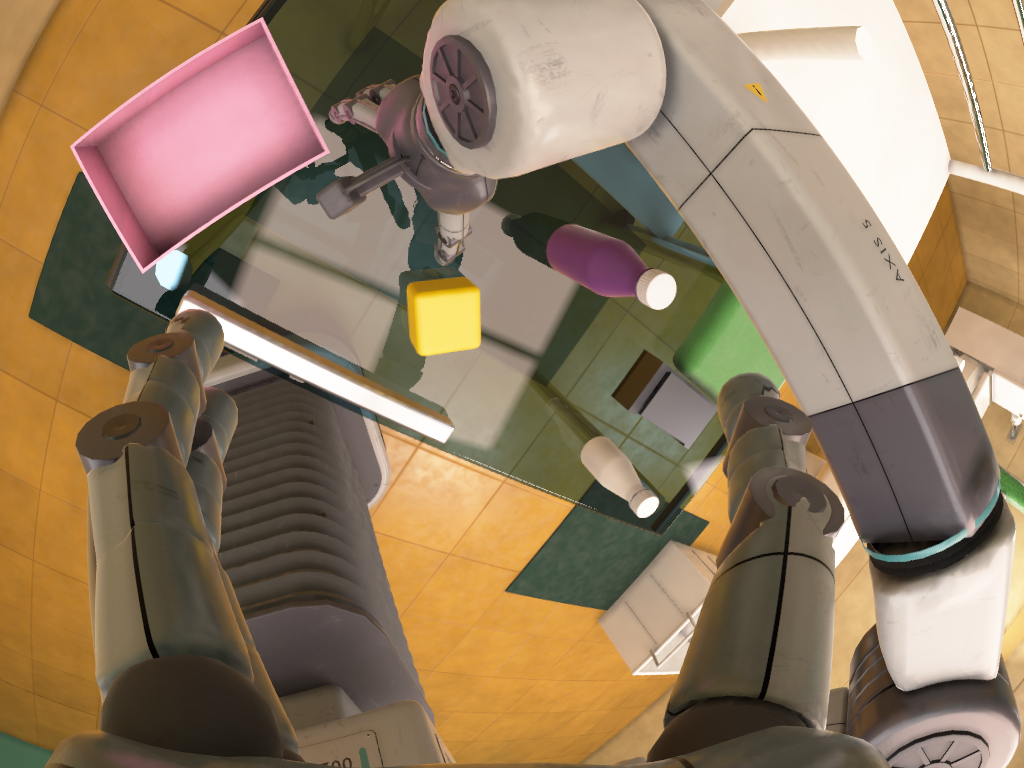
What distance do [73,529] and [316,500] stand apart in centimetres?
123.7

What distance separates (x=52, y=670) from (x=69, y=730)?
61.2cm

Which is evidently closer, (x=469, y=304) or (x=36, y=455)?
(x=469, y=304)

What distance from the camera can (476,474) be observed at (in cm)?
160.1

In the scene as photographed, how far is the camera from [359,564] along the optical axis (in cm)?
62.6

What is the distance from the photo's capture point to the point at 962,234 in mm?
2252

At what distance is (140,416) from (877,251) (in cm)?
22.7

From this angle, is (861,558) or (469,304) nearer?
(469,304)

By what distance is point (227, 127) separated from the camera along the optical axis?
383mm

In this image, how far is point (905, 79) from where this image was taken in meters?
0.513

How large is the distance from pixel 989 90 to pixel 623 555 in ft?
8.977

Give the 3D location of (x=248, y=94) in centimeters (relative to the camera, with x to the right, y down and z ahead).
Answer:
(-24.6, -27.0, 37.7)

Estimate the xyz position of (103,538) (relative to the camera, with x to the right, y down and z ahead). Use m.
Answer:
(-0.052, 0.020, 0.048)

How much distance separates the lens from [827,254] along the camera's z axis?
0.507 ft

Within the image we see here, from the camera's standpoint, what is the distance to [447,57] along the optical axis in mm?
160

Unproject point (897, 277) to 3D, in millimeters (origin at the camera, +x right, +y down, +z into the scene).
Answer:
(150, -41, 156)

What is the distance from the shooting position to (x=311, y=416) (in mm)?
861

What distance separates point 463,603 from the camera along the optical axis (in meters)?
1.863

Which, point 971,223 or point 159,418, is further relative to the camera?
point 971,223

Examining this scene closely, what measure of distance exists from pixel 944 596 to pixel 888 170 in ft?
2.329

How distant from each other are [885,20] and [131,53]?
1.432m

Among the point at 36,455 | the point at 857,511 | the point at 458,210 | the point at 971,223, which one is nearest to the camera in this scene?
the point at 857,511

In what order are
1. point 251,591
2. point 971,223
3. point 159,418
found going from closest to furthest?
point 159,418 → point 251,591 → point 971,223
